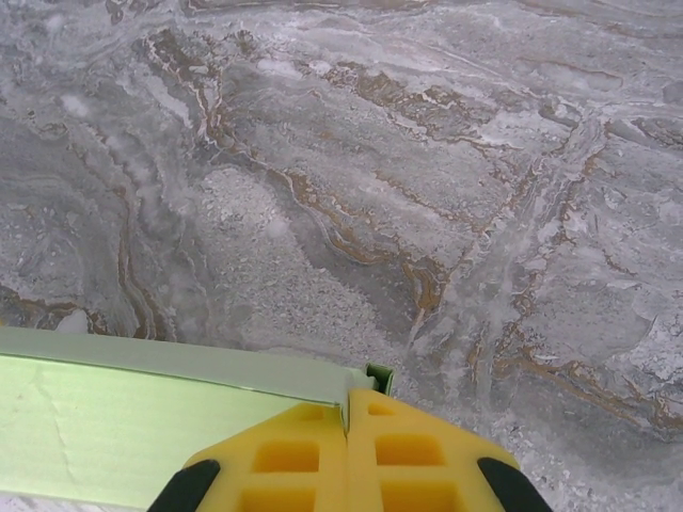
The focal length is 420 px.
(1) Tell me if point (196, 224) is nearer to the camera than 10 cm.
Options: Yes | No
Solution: No
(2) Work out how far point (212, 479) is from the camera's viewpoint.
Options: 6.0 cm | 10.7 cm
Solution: 6.0 cm
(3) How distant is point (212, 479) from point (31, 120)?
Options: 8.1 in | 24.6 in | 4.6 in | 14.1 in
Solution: 14.1 in
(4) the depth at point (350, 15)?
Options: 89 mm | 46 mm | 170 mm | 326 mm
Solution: 326 mm
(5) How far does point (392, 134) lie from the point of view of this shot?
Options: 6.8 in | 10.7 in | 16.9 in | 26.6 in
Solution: 10.7 in
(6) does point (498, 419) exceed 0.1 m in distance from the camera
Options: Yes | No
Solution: Yes
